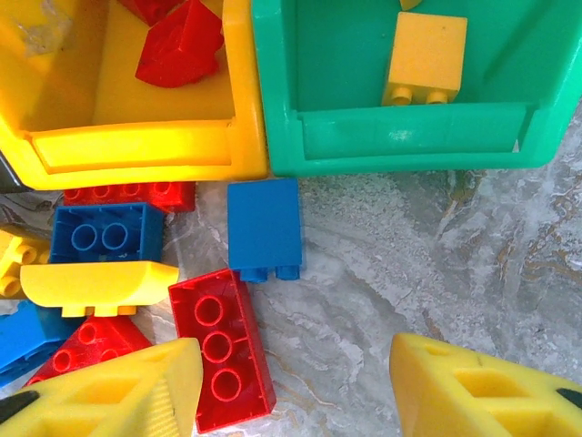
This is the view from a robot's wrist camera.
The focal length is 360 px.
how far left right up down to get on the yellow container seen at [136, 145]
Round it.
7 centimetres to the left, 3 centimetres up

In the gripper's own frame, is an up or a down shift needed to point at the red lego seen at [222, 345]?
Down

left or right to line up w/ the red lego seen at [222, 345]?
Left

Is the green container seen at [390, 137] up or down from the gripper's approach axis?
Up

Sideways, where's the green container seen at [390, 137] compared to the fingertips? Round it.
4 centimetres to the right

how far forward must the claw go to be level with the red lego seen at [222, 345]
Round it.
5 centimetres

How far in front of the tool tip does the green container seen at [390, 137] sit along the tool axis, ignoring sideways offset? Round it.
8 centimetres

